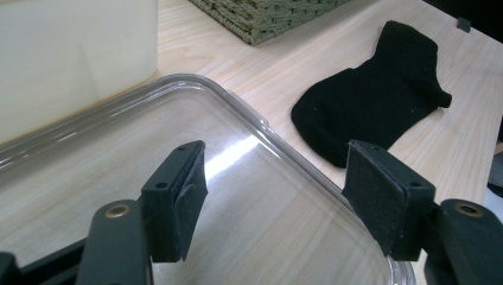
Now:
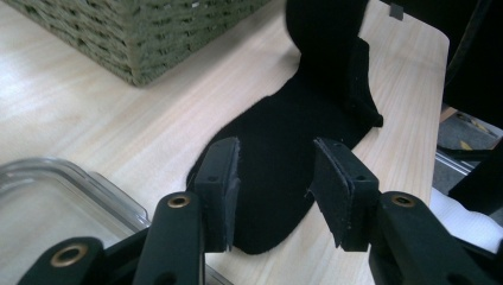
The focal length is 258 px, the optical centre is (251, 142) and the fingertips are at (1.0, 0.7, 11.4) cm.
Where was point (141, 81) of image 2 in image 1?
[256, 40]
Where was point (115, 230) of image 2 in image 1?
[242, 130]
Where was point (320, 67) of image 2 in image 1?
[397, 52]
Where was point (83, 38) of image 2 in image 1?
[217, 3]
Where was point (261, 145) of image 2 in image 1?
[347, 101]
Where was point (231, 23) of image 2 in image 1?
[320, 11]
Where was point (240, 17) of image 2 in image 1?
[328, 7]
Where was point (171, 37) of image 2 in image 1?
[283, 10]
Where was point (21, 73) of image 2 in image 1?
[171, 23]
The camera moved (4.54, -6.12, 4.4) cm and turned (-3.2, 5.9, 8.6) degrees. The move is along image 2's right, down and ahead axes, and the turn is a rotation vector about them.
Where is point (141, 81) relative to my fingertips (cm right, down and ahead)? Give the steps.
Same point in image 1: (256, 40)
Lens distortion: small
Corrected for the turn = (256, 40) rotated by (3.2, -5.9, -8.6) degrees = (212, 25)
Disparity in x = 212 − 141 = 71 px
Pixels from centre = 212 − 251 = -39 px
Depth = (focal length × move right − pixels from centre × move ahead) / disparity = (258 × 4.54 − (-39) × 4.4) / 71 = (1171.32 − (-171.6)) / 71 = 1342.92 / 71 = 18.9 cm
Right of the camera = (x − centre x) × depth / focal length = (141 − 251) × 18.9 / 258 = -8.1 cm
Down from the camera = (y − centre y) × depth / focal length = (81 − 142) × 18.9 / 258 = -4.5 cm
From the fingertips = (right, down, depth) − fingertips = (-8.1, -4.5, 18.9) − (1.0, 0.7, 11.4) = (-9.1, -5.2, 7.5) cm
Between the fingers? no
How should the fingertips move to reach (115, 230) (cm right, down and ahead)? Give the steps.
Same point in image 1: (242, 130)
Lens distortion: small
Corrected for the turn = (242, 130) rotated by (3.2, -5.9, -8.6) degrees = (212, 119)
Disparity in y = 119 − 230 = -111 px
Pixels from centre = 119 − 142 = -23 px
Depth = (focal length × move down − pixels from centre × move ahead) / disparity = (258 × (-6.12) − (-23) × 4.4) / (-111) = (-1578.96 − (-101.2)) / (-111) = -1477.76 / (-111) = 13.3 cm
Right of the camera = (x − centre x) × depth / focal length = (115 − 251) × 13.3 / 258 = -7.0 cm
Down from the camera = (y − centre y) × depth / focal length = (230 − 142) × 13.3 / 258 = 4.5 cm
From the fingertips = (right, down, depth) − fingertips = (-7.0, 4.5, 13.3) − (1.0, 0.7, 11.4) = (-8.0, 3.8, 1.9) cm
Between the fingers? no
